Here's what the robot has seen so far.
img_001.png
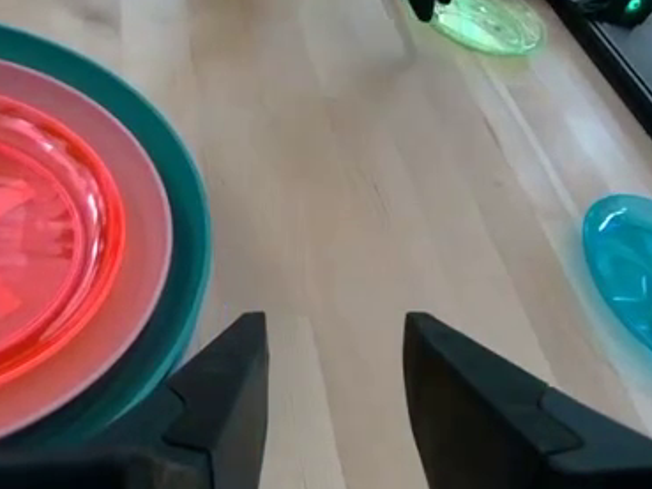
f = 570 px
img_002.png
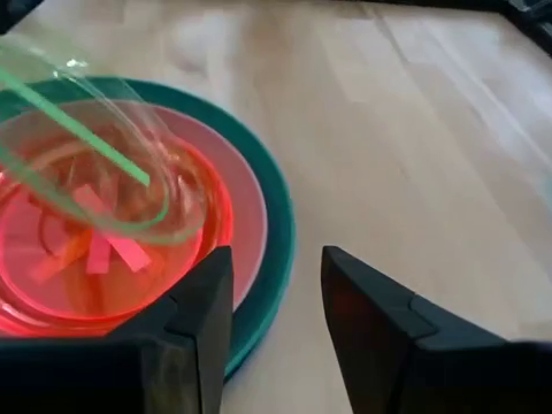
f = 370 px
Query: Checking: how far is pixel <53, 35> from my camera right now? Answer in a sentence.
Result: It's 0.386 metres away.
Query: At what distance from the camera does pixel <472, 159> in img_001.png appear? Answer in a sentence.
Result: The depth is 0.435 metres.
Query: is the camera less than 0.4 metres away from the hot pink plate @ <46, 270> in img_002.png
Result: yes
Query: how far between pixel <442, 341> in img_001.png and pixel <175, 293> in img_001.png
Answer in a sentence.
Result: They're about 0.154 metres apart.
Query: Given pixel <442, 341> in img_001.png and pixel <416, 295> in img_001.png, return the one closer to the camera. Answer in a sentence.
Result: I'd say pixel <442, 341> in img_001.png.
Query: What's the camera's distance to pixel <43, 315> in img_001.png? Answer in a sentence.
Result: Its depth is about 0.220 metres.
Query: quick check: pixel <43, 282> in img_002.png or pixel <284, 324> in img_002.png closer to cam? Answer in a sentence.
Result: It's pixel <43, 282> in img_002.png.
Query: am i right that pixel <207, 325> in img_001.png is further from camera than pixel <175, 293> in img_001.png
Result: yes
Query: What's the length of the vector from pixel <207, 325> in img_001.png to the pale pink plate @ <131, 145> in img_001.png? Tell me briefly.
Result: Estimated: 0.091 metres.
